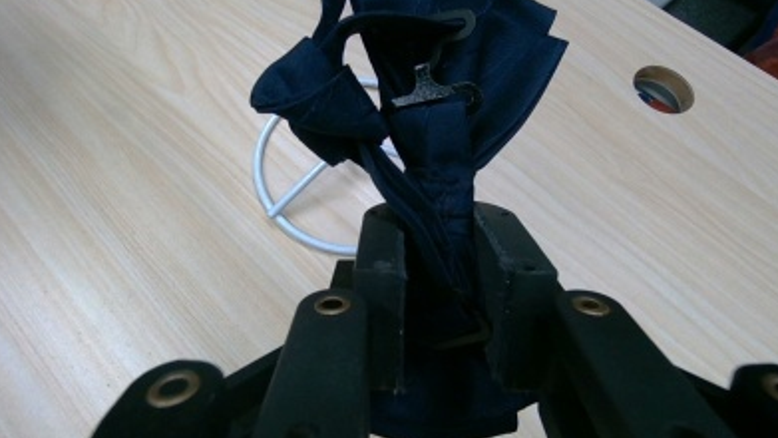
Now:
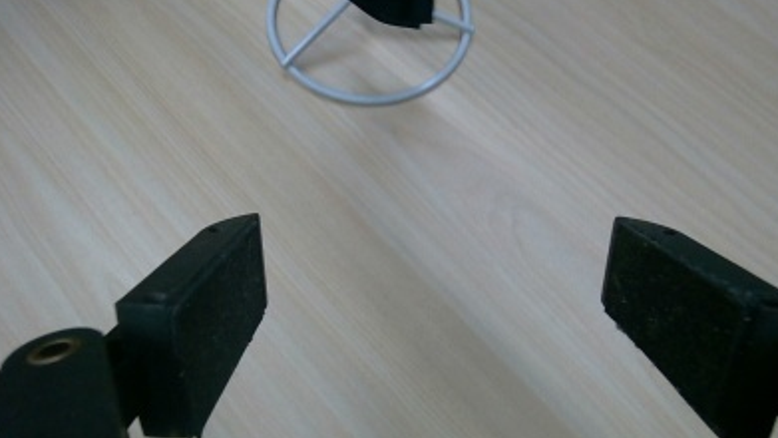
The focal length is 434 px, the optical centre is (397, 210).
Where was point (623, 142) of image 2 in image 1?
[609, 285]
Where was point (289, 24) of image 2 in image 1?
[276, 168]
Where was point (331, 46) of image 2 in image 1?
[318, 191]
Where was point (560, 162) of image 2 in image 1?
hidden
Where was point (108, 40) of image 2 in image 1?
[89, 188]
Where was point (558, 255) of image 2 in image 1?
hidden
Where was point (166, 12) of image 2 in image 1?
[151, 158]
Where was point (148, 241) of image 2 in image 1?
hidden
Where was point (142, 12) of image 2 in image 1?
[126, 158]
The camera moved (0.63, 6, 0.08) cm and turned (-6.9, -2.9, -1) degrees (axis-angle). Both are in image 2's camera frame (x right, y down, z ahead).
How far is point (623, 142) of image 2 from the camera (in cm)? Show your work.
Match in image 1: (609, 285)
Lens distortion: small
Without the rotation = (609, 285) rotated by (6.9, 2.9, 1) degrees = (633, 237)
Parallax in y = 237 - 142 = 95 px
Pixels from centre = 237 - 210 = 27 px
Depth = (focal length * move down - pixels from centre * move ahead) / parallax = (434 * 6 - 27 * 0.08) / 95 = (2604 - 2.16) / 95 = 2601.84 / 95 = 27.4 cm
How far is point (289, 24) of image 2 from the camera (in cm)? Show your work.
Match in image 1: (276, 168)
Lens distortion: small
Without the rotation = (276, 168) rotated by (6.9, 2.9, 1) degrees = (299, 113)
Parallax in y = 113 - 24 = 89 px
Pixels from centre = 113 - 210 = -97 px
Depth = (focal length * move down - pixels from centre * move ahead) / parallax = (434 * 6 - (-97) * 0.08) / 89 = (2604 - (-7.76)) / 89 = 2611.76 / 89 = 29.3 cm
